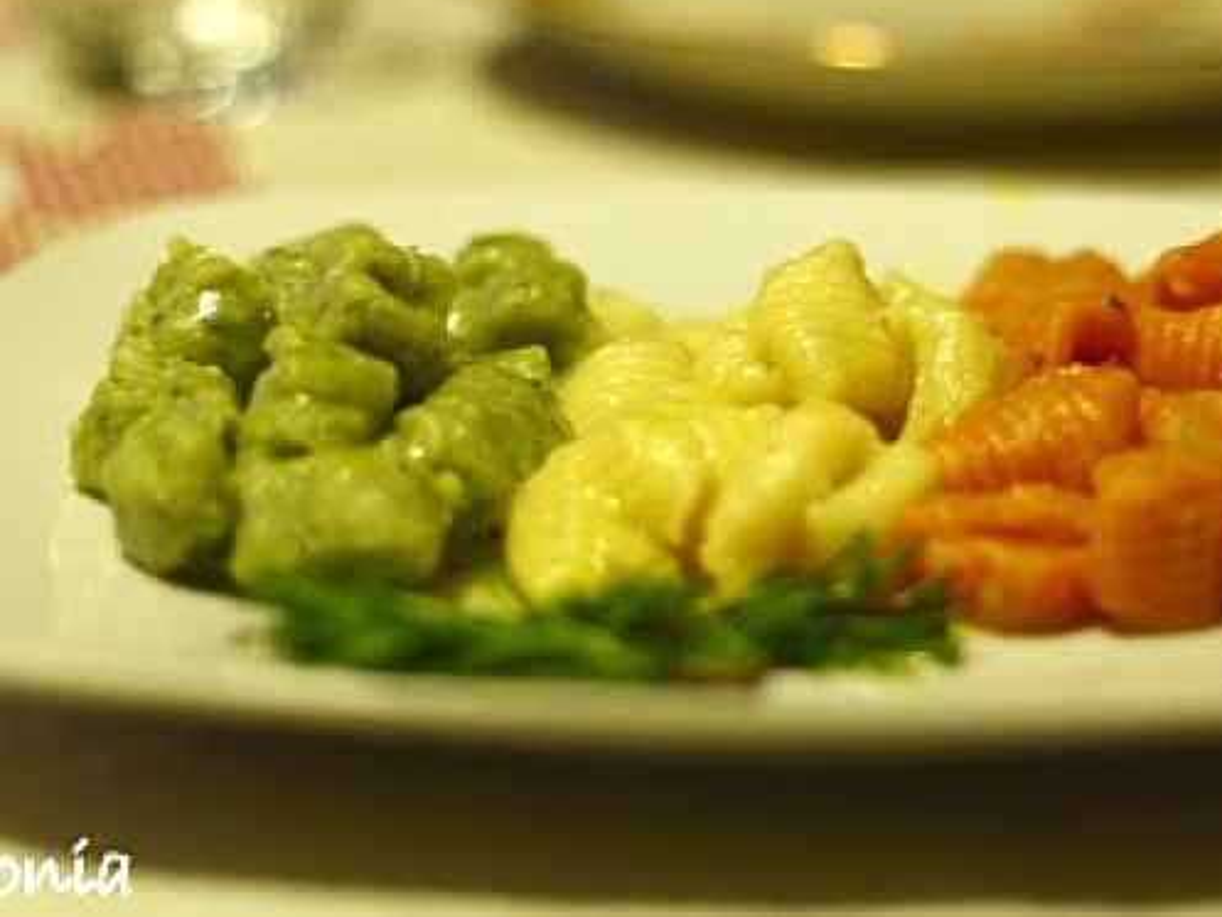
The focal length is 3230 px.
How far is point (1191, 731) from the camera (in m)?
0.38
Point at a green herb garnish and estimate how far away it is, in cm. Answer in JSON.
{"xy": [630, 628], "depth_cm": 40.1}
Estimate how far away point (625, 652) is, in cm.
39.4
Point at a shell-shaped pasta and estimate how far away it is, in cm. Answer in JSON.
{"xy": [625, 500], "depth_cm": 43.1}
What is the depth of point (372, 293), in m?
0.45
